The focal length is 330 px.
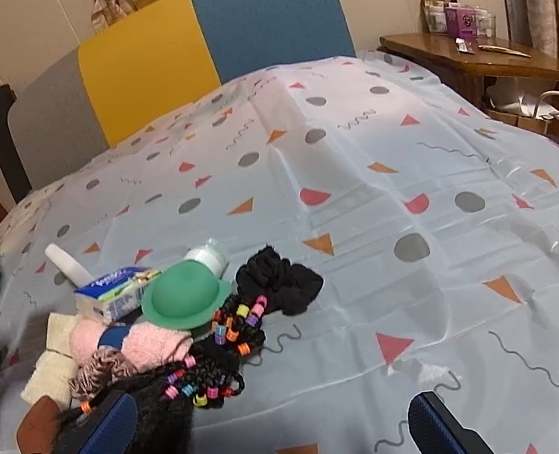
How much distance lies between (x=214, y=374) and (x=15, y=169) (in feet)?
4.283

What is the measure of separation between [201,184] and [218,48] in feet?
1.876

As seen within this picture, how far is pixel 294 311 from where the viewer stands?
0.770ft

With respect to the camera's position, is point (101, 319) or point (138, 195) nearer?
point (101, 319)

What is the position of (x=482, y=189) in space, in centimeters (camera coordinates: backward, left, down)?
(-29.1, -20.8, -5.0)

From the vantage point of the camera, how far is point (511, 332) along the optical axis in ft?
0.583

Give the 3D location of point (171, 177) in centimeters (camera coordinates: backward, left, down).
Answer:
(-50.2, 17.1, -8.4)

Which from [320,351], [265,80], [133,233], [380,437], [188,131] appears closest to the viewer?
[380,437]

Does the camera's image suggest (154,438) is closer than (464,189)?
Yes

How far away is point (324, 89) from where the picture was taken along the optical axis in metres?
0.501

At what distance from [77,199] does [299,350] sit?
0.569 meters

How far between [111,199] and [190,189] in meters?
0.202

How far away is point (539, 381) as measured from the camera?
0.144 m

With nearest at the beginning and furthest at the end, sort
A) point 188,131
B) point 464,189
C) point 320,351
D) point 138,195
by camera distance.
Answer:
point 320,351 → point 464,189 → point 138,195 → point 188,131

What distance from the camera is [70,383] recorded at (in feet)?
0.696

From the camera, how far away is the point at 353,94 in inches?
18.80

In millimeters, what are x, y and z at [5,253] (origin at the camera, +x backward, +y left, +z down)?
(-534, 604, 19)

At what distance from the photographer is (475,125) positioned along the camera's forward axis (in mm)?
391

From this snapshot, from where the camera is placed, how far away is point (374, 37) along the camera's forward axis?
1.053 metres

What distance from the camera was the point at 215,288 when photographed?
0.251m

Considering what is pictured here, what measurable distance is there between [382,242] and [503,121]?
785 mm

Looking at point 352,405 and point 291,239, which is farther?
point 291,239

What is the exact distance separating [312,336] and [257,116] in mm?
390
